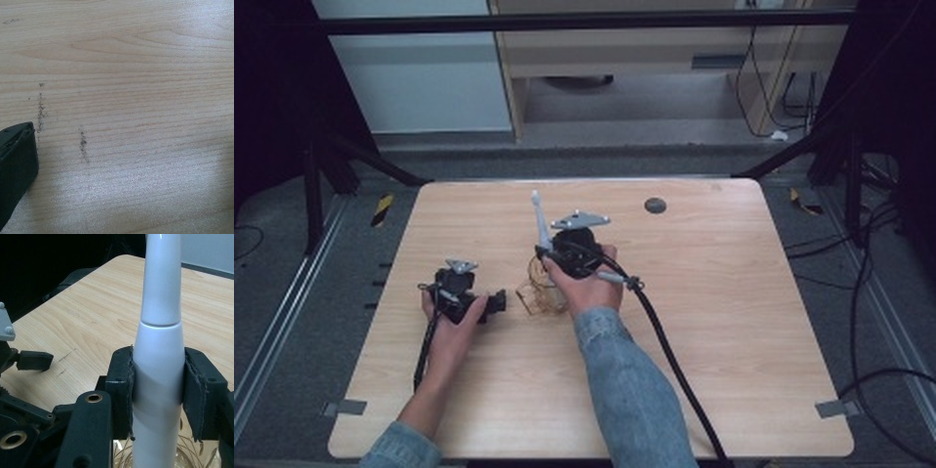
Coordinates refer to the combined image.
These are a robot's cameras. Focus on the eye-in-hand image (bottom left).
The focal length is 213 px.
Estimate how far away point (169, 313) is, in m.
0.080
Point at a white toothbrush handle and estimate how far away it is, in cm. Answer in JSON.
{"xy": [158, 362], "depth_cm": 8.4}
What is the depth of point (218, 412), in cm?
7.4
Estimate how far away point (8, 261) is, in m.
1.124
